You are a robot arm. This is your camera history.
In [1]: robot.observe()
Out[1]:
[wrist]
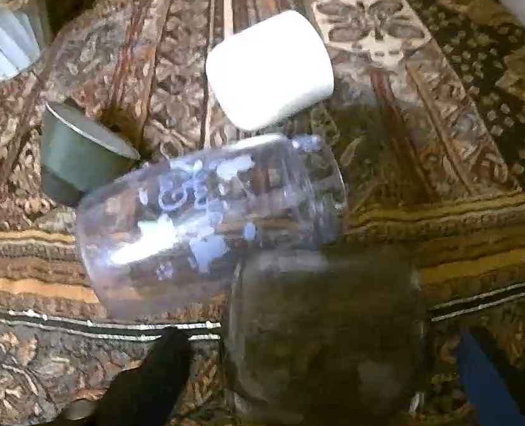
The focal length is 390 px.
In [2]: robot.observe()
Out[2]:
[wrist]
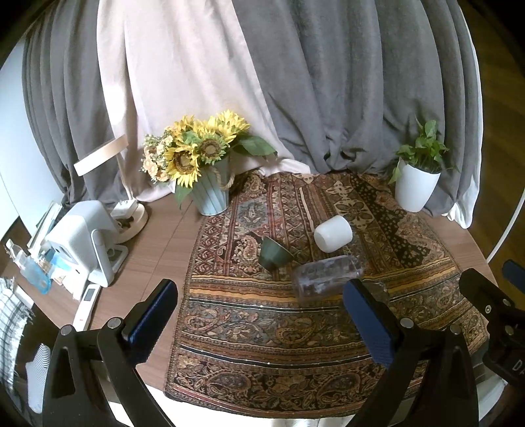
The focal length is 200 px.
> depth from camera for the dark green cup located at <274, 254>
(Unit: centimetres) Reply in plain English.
37.4 cm, roughly.
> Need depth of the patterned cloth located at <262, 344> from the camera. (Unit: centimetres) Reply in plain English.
It's 28.9 cm away.
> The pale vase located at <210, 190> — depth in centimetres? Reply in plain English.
Depth: 50.5 cm.
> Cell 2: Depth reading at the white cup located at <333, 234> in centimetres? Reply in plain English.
The depth is 39.4 cm.
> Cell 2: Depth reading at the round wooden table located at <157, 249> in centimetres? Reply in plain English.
48.6 cm or so.
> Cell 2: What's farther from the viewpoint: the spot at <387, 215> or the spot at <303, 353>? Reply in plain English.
The spot at <387, 215> sits farther back.
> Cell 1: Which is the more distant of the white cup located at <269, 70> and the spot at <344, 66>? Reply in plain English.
That would be the spot at <344, 66>.
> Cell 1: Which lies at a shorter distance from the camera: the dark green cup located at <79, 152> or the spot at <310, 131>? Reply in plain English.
Closer: the dark green cup located at <79, 152>
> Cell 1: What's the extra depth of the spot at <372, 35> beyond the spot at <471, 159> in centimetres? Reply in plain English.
7.9 cm behind.
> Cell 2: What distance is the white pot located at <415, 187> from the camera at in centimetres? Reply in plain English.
The white pot located at <415, 187> sits about 43.3 cm away.
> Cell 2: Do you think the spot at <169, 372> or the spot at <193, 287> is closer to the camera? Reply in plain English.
The spot at <169, 372>, I think.
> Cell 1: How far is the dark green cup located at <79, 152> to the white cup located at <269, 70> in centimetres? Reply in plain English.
The distance is about 12.2 cm.
